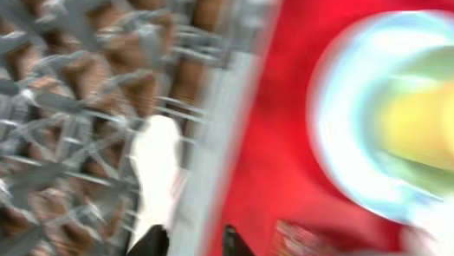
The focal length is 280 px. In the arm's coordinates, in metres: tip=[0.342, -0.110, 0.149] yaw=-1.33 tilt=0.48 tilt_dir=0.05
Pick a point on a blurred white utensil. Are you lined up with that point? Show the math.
Blurred white utensil: pixel (155, 166)
Where the gripper would land: (176, 186)
Offset right in the picture ~ -0.016 m
Offset up in the picture ~ 0.015 m
Picture right, in the arm's axes = (cos(yaw), sin(yaw)) = (cos(-1.33), sin(-1.33)) = (0.238, -0.971)
Picture up, in the arm's axes = (-sin(yaw), cos(yaw)) = (0.971, 0.238)
Move = offset right * picture right + offset up * picture up = -0.016 * (0.238, -0.971) + 0.015 * (0.971, 0.238) = (0.011, 0.019) m
New position = tip + move = (0.342, -0.110) + (0.011, 0.019) = (0.353, -0.091) m
Distance to move = sqrt(0.011**2 + 0.019**2) = 0.022 m
Lined up (within 0.02 m)? 0.022 >= 0.02, so no
